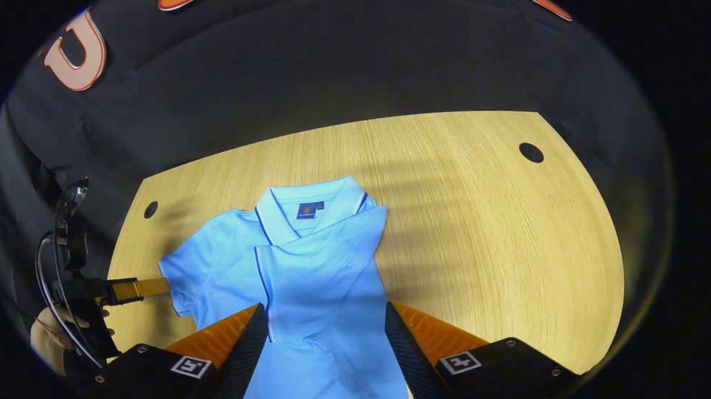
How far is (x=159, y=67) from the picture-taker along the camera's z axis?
21.5 centimetres

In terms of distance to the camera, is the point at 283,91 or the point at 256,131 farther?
the point at 256,131

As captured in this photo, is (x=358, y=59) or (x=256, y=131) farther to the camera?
(x=256, y=131)

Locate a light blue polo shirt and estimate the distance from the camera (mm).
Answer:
(319, 262), 281 mm

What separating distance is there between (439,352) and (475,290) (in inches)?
7.62

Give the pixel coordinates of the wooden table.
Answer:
(493, 233)

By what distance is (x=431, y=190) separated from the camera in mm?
333

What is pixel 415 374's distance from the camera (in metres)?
0.075

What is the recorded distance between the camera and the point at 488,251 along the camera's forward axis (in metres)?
0.260

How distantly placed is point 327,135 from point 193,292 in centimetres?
40.4

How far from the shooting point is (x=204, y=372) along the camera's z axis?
0.048 meters

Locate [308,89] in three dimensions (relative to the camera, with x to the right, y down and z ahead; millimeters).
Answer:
(-72, -215, 355)

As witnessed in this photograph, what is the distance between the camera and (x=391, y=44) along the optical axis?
274mm

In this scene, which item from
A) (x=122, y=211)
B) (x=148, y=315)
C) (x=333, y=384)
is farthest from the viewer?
(x=122, y=211)

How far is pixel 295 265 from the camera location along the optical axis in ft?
0.924

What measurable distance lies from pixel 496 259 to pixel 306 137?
41.3cm

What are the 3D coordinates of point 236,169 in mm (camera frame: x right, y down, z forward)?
(-240, -72, 430)

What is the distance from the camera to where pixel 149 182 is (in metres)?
0.474

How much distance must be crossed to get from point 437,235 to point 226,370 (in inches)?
10.92
